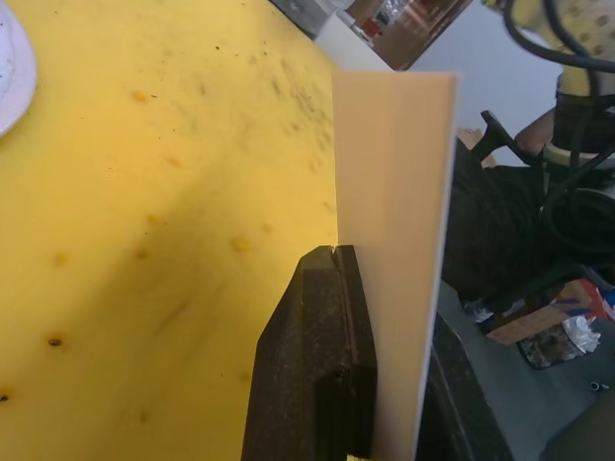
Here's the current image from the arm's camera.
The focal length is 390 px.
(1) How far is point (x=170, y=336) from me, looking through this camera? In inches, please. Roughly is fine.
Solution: 5
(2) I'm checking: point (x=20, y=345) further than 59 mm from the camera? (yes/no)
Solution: yes
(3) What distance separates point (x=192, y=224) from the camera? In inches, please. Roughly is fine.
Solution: 6
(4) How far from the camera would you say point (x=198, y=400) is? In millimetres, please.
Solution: 110
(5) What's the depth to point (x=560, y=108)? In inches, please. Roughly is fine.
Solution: 12
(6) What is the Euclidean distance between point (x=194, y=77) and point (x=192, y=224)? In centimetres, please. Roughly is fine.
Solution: 10
